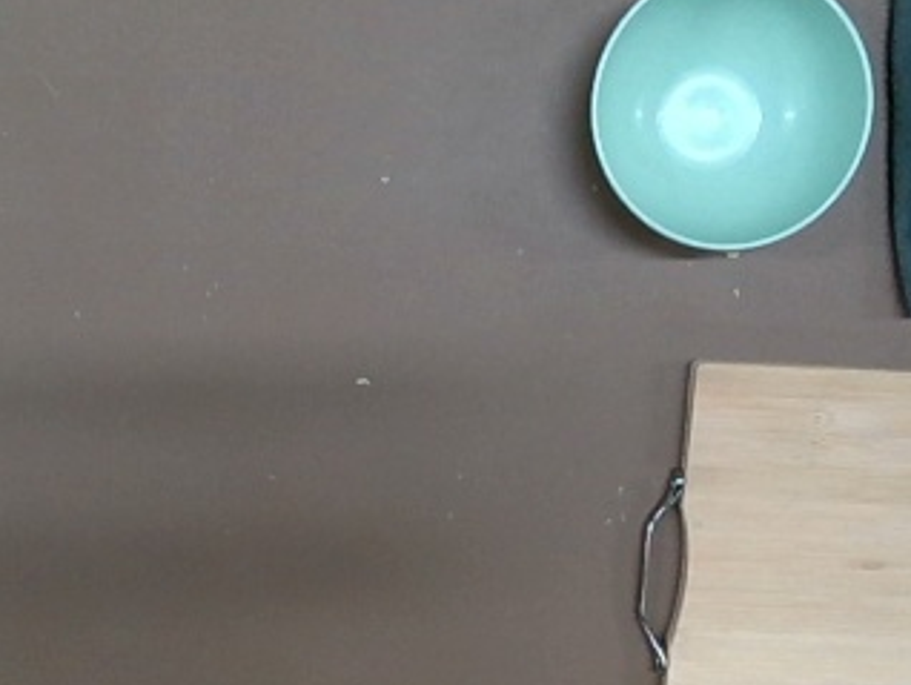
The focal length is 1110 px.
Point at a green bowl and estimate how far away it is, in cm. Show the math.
Position in the image: (731, 107)
Edges: (629, 208), (836, 1)
Span in the image = sqrt((836 - 629)**2 + (208 - 1)**2) = 293 px
Physical span ~ 13.5 cm
Distance from the camera = focal length * physical span / span in the image = 1110 * 13.5 / 293 = 51.1 cm
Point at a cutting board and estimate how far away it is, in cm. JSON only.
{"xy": [889, 623], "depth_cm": 61.4}
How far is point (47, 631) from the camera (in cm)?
63.3
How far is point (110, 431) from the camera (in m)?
0.61
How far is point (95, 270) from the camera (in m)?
0.59
